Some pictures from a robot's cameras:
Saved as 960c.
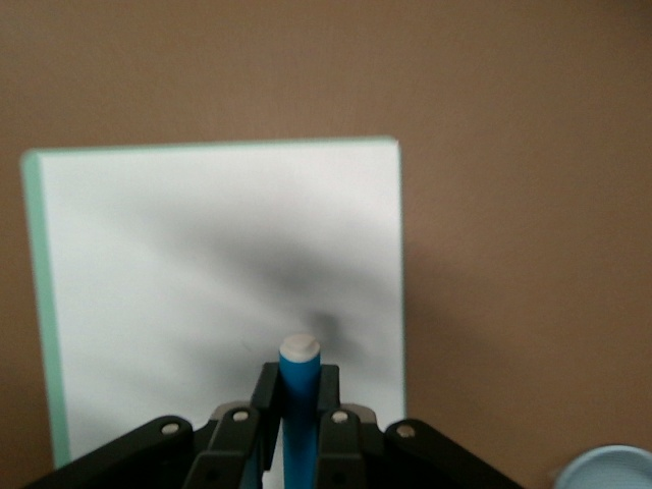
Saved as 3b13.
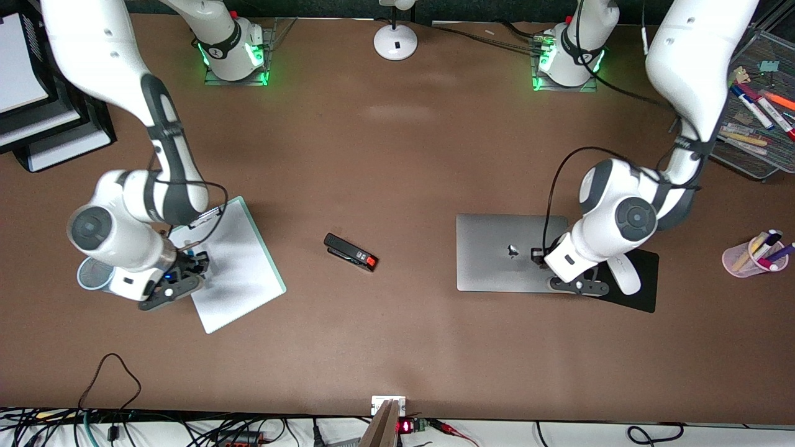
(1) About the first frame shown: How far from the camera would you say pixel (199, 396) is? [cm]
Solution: 24.4
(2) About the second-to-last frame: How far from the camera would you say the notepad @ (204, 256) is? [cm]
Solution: 23.7
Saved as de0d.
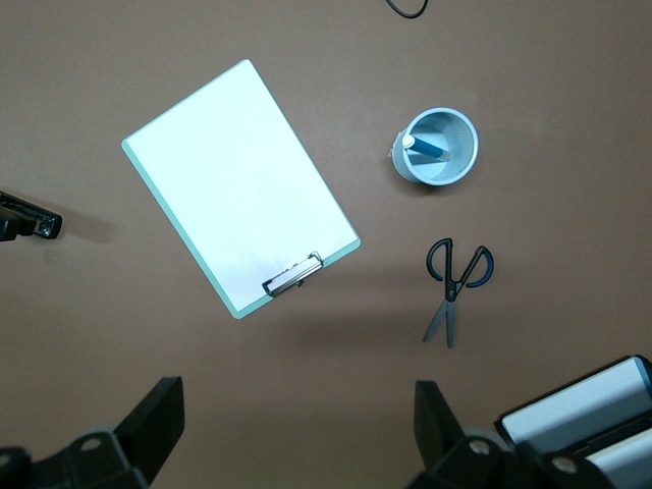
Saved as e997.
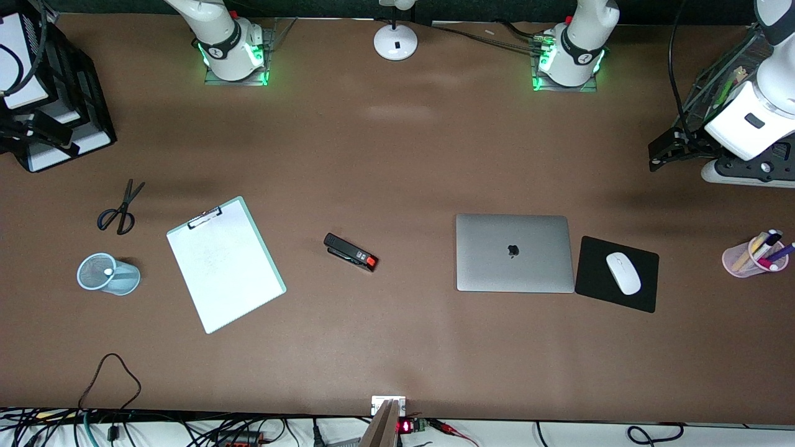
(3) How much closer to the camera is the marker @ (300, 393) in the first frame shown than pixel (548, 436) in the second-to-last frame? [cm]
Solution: 42.8
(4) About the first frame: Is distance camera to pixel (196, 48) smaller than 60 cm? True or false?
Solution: true
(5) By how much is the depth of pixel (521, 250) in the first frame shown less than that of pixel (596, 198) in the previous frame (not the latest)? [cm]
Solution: 31.7
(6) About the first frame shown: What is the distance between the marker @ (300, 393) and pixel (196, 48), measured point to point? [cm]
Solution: 20.0
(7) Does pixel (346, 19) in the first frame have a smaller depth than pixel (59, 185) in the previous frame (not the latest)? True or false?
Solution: true
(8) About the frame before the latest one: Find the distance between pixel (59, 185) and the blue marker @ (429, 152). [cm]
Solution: 53.1
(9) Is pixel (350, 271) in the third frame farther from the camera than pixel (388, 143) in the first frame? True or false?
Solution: true
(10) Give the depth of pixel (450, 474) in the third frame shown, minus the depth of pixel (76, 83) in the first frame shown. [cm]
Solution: -13.5
